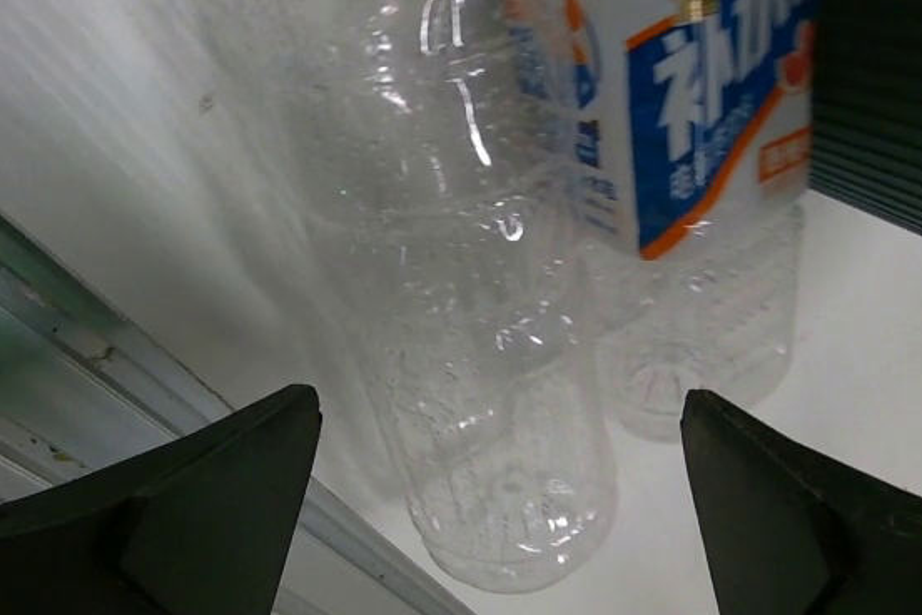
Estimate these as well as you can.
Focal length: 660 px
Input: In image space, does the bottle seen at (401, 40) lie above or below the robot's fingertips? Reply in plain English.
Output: The bottle seen at (401, 40) appears above the robot's fingertips in the picture.
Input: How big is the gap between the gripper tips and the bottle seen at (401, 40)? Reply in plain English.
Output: The gap between the jaw tips and the bottle seen at (401, 40) is about 9.0cm.
